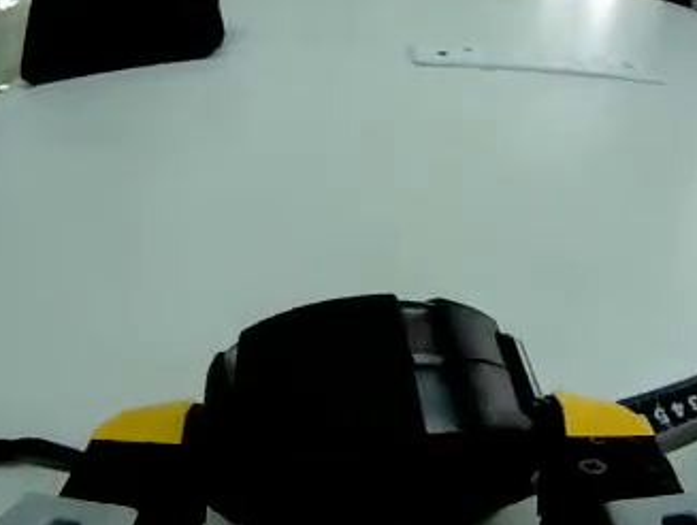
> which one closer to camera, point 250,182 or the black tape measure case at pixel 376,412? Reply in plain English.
It's the black tape measure case at pixel 376,412.
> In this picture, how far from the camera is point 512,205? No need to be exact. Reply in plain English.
The camera is 24 cm from point 512,205.
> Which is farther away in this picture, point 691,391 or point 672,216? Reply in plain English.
Point 672,216, it's more distant.
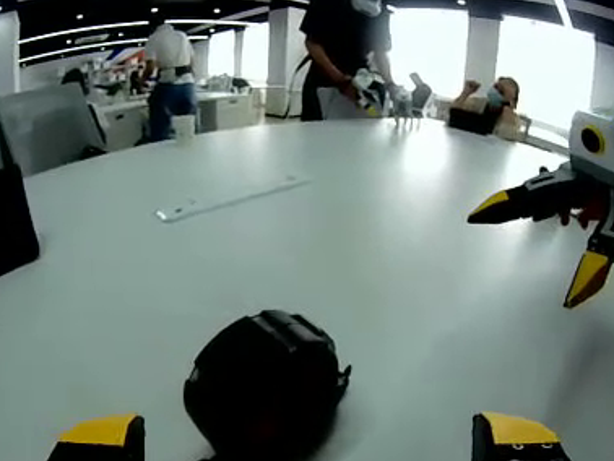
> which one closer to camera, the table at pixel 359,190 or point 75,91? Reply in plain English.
It's the table at pixel 359,190.
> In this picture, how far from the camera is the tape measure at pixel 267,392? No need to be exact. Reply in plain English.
The camera is 14 cm from the tape measure at pixel 267,392.
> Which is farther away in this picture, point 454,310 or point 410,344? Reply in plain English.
Point 454,310, it's more distant.
